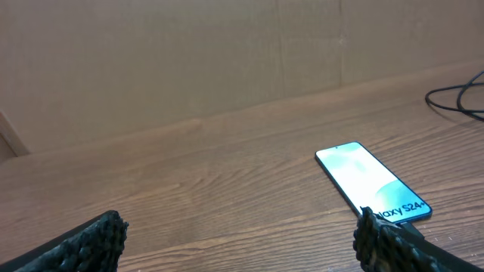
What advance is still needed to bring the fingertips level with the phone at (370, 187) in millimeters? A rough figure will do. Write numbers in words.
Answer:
One hundred eighty millimetres.
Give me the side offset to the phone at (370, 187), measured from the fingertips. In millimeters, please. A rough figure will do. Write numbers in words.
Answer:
Right one hundred sixty-three millimetres.
